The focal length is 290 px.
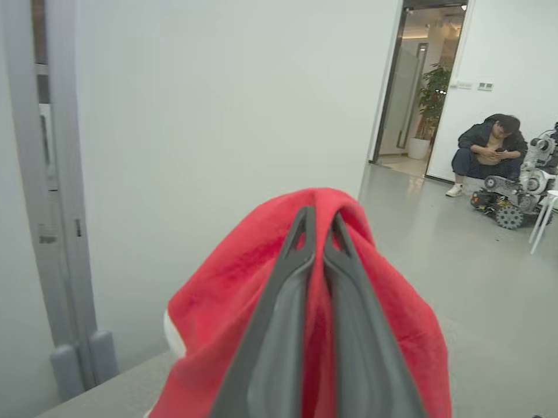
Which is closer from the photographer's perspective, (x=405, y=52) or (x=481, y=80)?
(x=481, y=80)

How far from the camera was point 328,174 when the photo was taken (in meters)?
1.016

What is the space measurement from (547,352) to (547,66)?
330.7cm

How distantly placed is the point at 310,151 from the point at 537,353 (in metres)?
1.239

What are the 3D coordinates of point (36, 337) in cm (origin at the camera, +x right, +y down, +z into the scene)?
(-45.6, 24.3, 56.5)

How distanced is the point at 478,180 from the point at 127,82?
3.642 m

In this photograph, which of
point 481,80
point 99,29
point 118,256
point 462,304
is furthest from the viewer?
point 481,80

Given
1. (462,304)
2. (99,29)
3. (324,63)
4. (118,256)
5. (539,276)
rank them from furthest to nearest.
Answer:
(539,276)
(462,304)
(324,63)
(118,256)
(99,29)

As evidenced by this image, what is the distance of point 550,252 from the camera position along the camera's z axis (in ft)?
6.481

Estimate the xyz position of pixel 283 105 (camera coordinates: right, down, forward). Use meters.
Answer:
(0.015, -0.287, 0.778)

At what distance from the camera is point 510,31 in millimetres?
2869

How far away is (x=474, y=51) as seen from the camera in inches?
125.23

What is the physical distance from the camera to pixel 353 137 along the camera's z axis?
41.34 inches

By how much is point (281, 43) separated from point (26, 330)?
81.5 centimetres

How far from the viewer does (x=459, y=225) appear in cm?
231.7

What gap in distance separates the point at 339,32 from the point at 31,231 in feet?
2.934

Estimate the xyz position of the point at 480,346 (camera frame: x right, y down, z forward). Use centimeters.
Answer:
(39.6, 27.4, 51.8)

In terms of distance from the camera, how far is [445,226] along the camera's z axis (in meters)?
2.286

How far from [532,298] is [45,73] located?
2.094m

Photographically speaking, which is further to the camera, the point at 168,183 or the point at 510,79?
the point at 510,79

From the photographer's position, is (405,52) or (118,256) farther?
(405,52)

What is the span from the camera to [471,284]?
1.483 m

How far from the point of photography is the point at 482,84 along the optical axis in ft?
10.463
